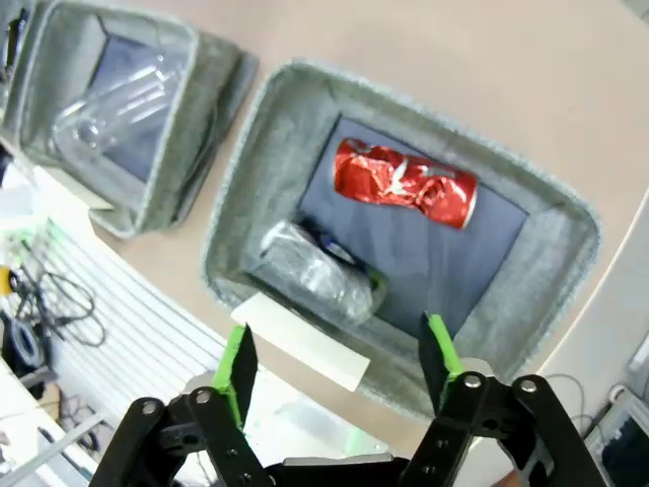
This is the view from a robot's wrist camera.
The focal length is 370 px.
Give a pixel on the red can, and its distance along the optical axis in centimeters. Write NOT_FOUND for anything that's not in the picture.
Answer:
406,185, 28.6 cm
